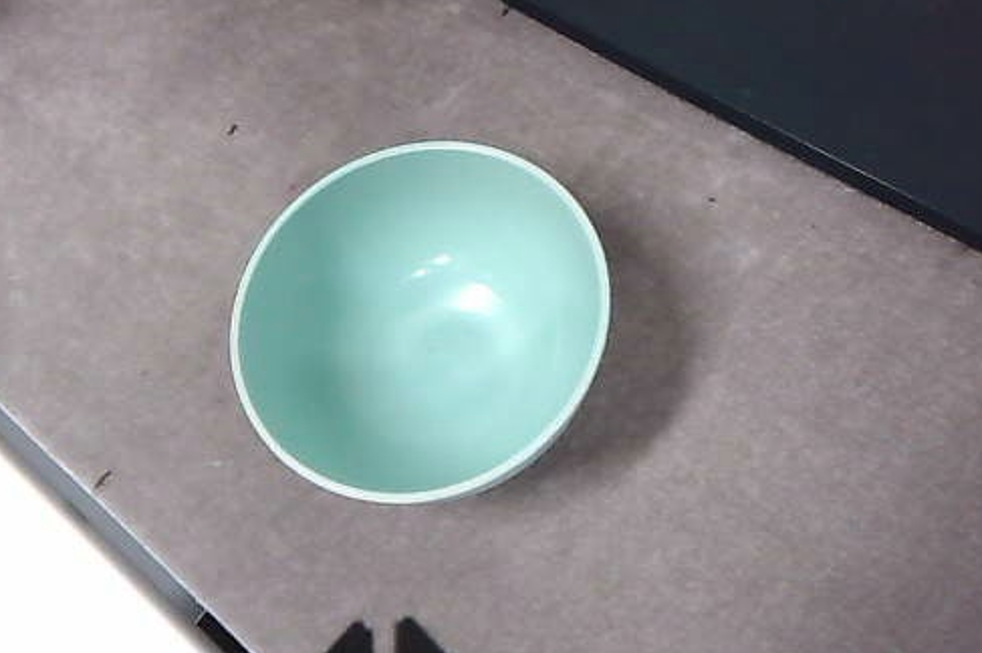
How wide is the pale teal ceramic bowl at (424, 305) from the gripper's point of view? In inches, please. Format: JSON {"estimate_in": 4.8}
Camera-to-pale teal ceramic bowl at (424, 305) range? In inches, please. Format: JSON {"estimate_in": 13.2}
